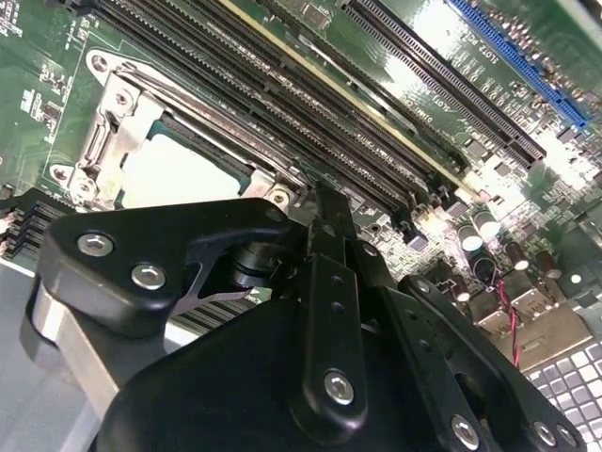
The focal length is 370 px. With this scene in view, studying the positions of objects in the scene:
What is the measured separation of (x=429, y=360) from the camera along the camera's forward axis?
79 millimetres

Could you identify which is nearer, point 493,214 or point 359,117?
point 359,117

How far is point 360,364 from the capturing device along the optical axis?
70 mm

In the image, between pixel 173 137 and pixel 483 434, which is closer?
pixel 483 434

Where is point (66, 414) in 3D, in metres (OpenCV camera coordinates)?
(-0.103, 0.084, 0.163)

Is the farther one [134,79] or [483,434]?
[134,79]

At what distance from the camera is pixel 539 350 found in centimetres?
16.3

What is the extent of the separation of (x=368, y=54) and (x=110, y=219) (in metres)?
0.098

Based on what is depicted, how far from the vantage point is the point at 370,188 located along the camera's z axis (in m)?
0.154

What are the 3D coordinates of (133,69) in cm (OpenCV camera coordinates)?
(-6.0, -5.6, 13.3)

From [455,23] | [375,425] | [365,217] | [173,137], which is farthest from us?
[365,217]

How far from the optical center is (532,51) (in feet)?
0.297

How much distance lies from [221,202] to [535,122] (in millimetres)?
118

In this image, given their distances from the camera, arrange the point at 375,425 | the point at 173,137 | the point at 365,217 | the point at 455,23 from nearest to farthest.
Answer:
the point at 375,425 < the point at 455,23 < the point at 173,137 < the point at 365,217

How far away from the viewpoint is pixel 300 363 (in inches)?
2.61

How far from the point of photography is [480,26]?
11.4 cm

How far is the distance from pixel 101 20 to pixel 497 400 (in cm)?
16.1

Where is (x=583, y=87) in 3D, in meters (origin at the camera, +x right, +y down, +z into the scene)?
(0.068, -0.033, 0.087)

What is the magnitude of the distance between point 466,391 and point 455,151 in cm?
8.8

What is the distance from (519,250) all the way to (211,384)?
0.504 ft

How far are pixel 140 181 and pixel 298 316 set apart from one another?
0.105 meters

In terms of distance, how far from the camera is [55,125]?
150 mm

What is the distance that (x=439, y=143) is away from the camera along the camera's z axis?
0.464 feet
